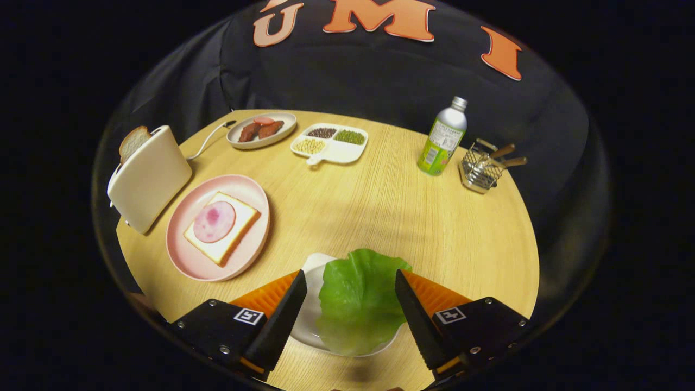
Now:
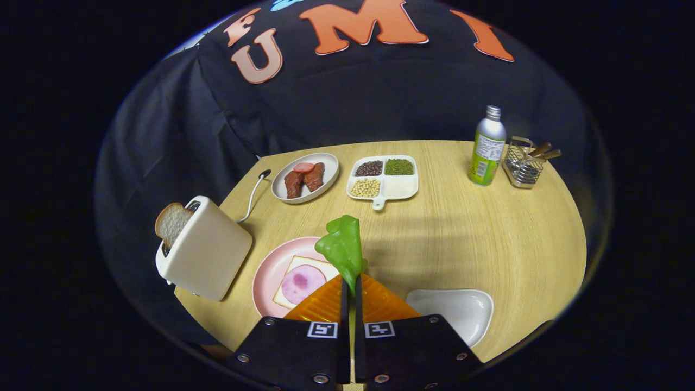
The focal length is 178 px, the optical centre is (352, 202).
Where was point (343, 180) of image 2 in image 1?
[293, 137]
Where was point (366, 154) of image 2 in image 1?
[326, 122]
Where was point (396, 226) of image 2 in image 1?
[324, 186]
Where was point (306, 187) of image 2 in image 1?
[258, 137]
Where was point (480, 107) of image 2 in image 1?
hidden
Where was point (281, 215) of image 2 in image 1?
[225, 157]
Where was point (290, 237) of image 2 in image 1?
[222, 178]
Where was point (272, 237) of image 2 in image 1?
[209, 175]
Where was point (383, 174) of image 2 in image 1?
[332, 138]
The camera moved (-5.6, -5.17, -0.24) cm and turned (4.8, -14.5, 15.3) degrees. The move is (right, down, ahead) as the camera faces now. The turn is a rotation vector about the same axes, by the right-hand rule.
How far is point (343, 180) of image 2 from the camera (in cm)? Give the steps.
Same point in image 1: (293, 137)
Lens distortion: too large to triangulate
Estimated depth ≈ 44.7 cm
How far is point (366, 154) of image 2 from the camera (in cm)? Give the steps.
Same point in image 1: (326, 122)
Lens distortion: too large to triangulate
Estimated depth ≈ 51.9 cm
